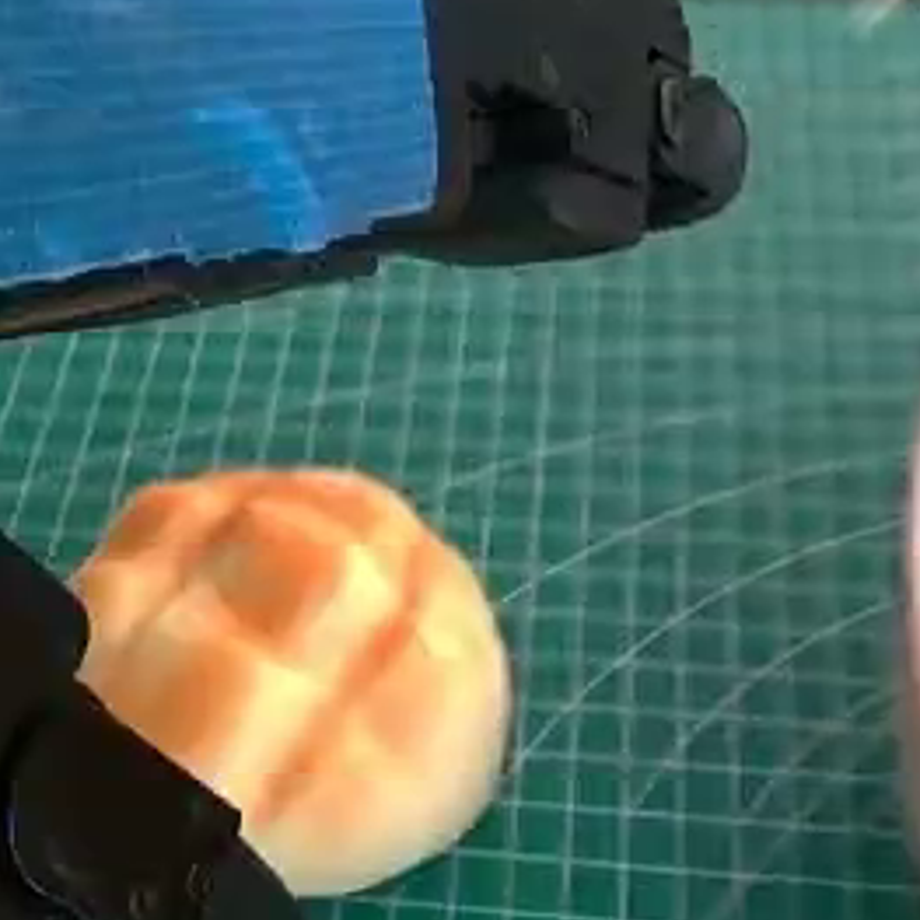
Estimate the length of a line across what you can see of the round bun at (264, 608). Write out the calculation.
Physical size ≈ 7.6 cm
Edges: (143, 487), (474, 819)
Size in pixels = √((474 - 143)² + (819 - 487)²) = 469 px
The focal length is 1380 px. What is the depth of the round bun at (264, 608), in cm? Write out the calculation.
Depth = focal length · physical size / size in pixels = 1380 · 7.6 / 469 = 22.4 cm
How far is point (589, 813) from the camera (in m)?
0.246
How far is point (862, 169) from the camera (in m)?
0.339
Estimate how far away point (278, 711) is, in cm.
20.4
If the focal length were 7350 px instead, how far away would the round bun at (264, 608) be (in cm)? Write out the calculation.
Depth = focal length · physical size / size in pixels = 7350 · 7.6 / 469 = 119.1 cm
